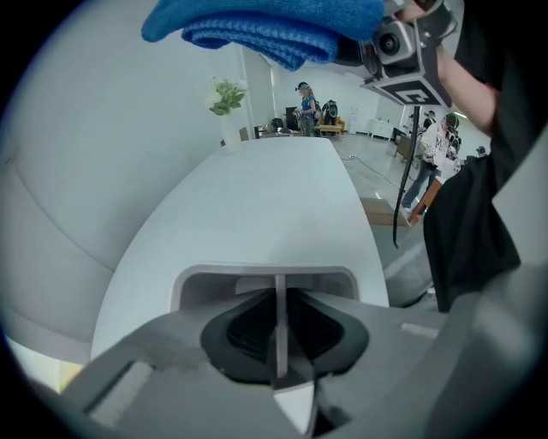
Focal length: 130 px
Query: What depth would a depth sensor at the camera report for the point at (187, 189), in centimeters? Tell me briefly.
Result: Around 40.2 cm.
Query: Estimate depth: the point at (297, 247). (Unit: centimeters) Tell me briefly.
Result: Somewhere near 21.9 cm.
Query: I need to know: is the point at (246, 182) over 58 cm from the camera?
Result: No.
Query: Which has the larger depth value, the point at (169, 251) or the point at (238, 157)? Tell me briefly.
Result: Probably the point at (238, 157).
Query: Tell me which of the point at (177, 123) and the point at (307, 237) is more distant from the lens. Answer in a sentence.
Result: The more distant is the point at (177, 123).
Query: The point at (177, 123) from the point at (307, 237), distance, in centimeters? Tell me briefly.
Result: Somewhere around 81.9 cm.
